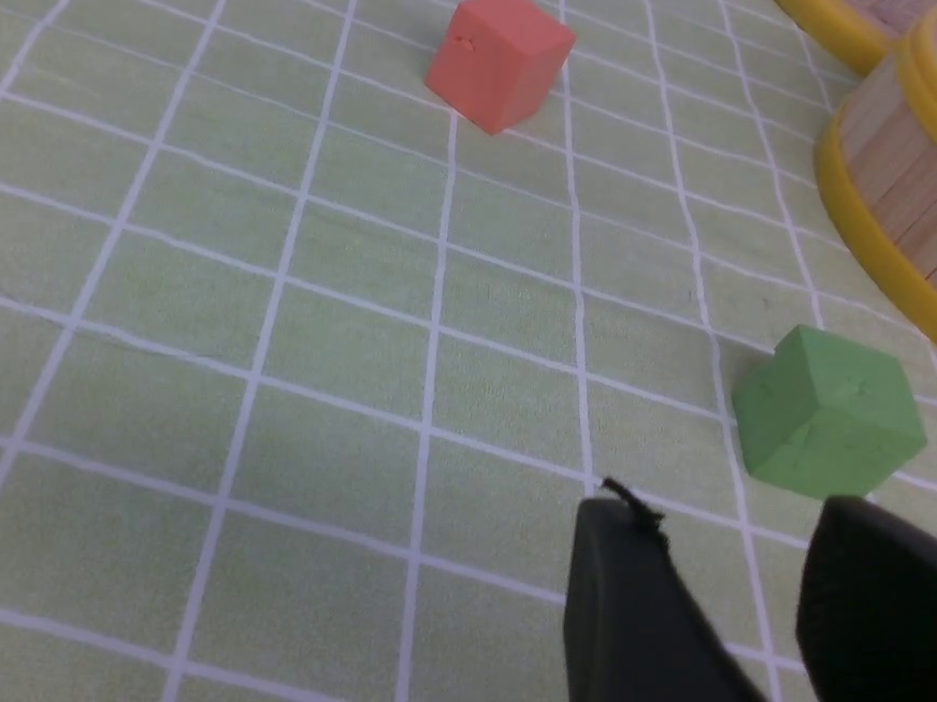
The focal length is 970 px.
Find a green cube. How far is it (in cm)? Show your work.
Location: (829, 411)
Edges: (803, 494), (854, 341)
Size in the image = √((854 − 803)² + (494 − 341)²) = 161 px
True size ≈ 4.8 cm
Depth = focal length × true size ÷ size in the image = 970 × 4.8 ÷ 161 = 28.9 cm
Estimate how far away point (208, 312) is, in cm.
26.0
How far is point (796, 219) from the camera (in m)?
0.395
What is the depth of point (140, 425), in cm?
23.0
